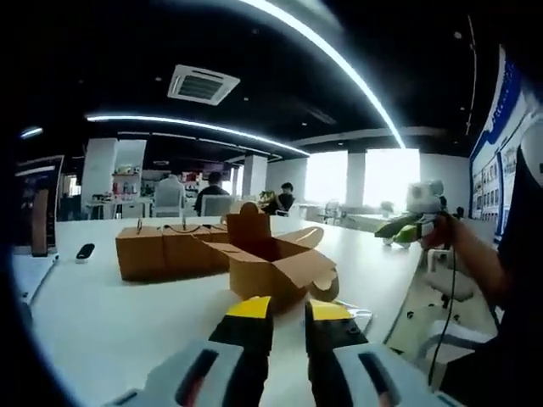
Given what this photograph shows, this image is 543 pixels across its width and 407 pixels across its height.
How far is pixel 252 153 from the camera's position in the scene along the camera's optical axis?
5.66 meters

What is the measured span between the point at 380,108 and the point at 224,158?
4973 millimetres

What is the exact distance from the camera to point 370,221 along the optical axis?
2.43 m

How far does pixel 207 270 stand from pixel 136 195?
3850 mm

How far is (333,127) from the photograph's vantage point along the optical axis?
378.2cm

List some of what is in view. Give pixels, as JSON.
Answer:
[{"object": "opened brown paper box", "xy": [273, 259]}, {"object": "white table", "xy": [127, 322]}, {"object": "dark remote", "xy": [85, 252]}]

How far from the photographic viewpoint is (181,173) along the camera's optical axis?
195.72 inches

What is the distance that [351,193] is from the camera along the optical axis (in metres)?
4.67

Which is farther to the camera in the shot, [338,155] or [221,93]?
[338,155]

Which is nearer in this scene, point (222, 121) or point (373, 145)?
point (222, 121)

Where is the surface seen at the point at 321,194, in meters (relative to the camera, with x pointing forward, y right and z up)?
(5.231, 1.080, 0.691)

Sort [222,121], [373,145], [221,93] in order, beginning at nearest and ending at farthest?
1. [221,93]
2. [222,121]
3. [373,145]

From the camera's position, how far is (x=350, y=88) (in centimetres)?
216.1

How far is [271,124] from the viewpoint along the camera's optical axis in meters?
3.79

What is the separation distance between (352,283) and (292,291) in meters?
0.15

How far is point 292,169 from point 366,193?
8.396 feet

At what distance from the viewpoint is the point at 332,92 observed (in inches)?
93.34

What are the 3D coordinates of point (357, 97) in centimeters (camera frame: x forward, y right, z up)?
(237.1, 124.8, 207.3)
